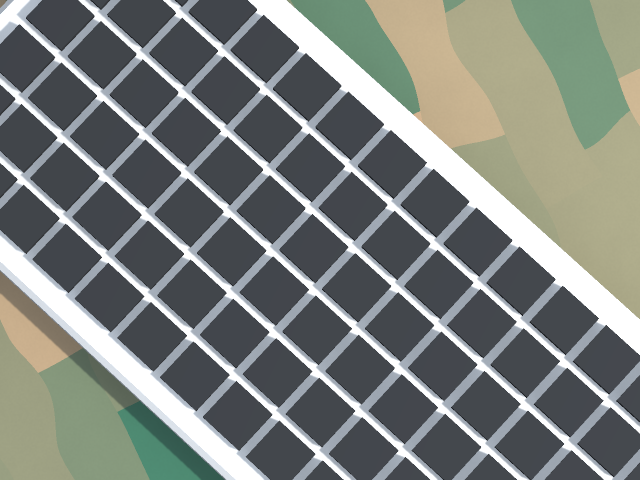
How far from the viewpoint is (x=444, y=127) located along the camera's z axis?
3.235 ft

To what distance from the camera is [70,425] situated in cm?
97.1

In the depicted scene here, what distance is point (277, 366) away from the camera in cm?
95.7

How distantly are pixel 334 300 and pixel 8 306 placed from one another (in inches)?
4.29

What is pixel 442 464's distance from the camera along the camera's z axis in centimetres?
95.3

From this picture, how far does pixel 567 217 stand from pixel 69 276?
167 millimetres

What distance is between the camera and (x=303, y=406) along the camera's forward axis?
0.95m

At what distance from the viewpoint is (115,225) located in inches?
37.93

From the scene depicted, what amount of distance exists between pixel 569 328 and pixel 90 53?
0.595 ft

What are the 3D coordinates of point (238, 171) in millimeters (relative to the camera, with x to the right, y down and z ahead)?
(-27, -22, 966)

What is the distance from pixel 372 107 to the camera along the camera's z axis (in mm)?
973

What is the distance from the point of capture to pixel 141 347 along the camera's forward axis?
3.142 ft

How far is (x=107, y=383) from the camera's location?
0.97 m

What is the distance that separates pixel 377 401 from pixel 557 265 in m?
0.07

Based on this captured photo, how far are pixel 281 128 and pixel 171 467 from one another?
0.12 m

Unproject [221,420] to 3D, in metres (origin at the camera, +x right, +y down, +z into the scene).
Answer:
(-0.032, 0.058, 0.954)

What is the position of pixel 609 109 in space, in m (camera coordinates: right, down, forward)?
(0.097, -0.044, 0.987)

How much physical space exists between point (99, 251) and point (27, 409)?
0.06 meters
